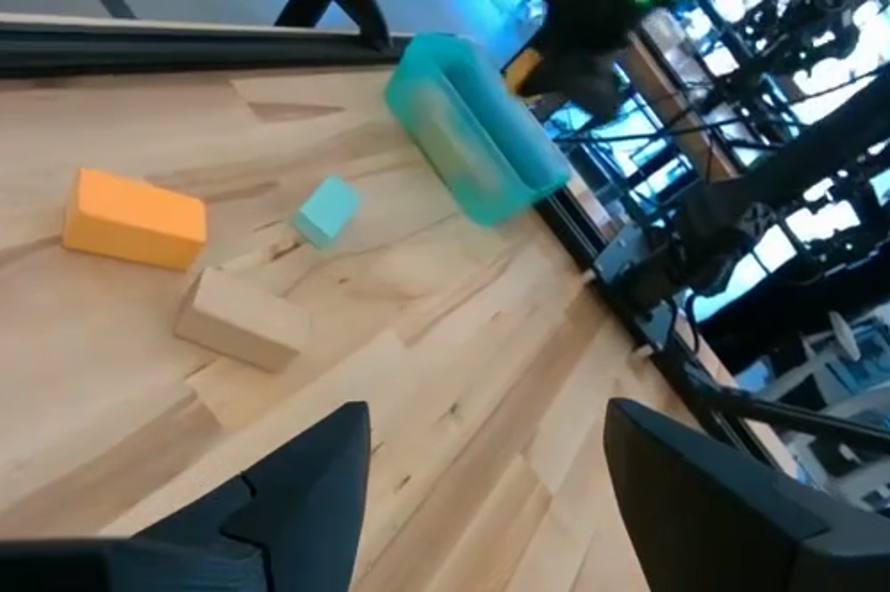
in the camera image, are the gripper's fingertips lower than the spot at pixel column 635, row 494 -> no
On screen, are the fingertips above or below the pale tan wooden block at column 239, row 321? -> below
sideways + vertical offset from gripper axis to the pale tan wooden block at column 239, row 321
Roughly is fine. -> left: 110 mm and down: 43 mm
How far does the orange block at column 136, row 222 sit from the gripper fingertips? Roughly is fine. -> 245 mm
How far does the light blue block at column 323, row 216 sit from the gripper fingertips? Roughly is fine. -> 316 mm
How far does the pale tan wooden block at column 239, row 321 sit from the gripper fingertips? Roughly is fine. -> 218 mm
